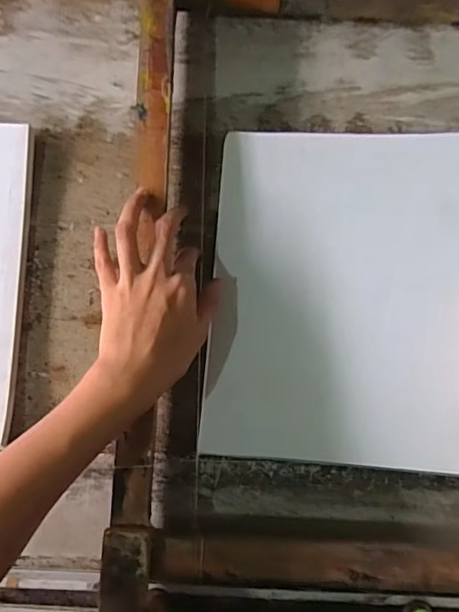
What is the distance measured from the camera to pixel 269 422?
40.6cm

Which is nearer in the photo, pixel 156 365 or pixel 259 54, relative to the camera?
pixel 156 365

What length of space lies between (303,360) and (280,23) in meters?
0.31

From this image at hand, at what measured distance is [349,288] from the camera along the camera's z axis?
1.395 feet

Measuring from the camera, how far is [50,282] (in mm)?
426

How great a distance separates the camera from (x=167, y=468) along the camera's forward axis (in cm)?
39.2

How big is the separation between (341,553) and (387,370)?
146 mm

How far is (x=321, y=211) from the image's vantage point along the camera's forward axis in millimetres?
440

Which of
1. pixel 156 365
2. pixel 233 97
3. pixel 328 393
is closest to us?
pixel 156 365

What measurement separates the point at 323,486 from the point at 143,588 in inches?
6.55

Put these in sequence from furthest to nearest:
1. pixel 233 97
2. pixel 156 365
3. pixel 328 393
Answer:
1. pixel 233 97
2. pixel 328 393
3. pixel 156 365

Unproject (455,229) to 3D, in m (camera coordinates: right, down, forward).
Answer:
(0.174, -0.050, 0.436)

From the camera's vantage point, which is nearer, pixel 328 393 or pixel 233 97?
pixel 328 393

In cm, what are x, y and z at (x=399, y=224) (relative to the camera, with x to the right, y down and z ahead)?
(13.2, -5.5, 43.7)

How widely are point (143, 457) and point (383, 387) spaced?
196 mm

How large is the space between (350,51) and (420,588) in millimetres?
454

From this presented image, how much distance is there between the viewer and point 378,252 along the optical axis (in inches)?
17.01

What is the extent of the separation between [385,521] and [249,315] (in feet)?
0.65

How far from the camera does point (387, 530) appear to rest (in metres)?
0.39

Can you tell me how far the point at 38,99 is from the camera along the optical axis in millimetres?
469

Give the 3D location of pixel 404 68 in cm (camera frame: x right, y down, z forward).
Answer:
(15.0, -19.9, 51.3)

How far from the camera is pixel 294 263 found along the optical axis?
1.412 ft
